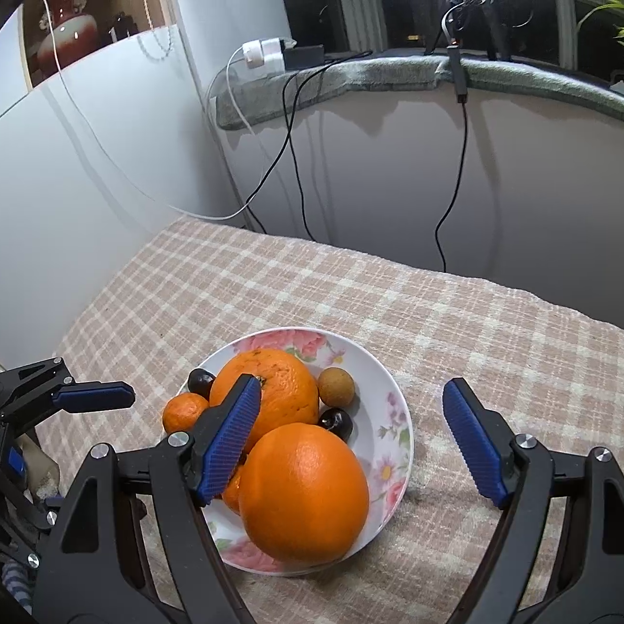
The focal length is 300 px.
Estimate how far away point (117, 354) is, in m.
0.28
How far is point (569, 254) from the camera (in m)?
0.32
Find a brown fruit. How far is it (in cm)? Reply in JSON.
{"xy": [335, 382], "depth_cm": 18.3}
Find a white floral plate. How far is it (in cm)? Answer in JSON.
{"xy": [380, 440], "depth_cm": 16.7}
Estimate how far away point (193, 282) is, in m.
0.34
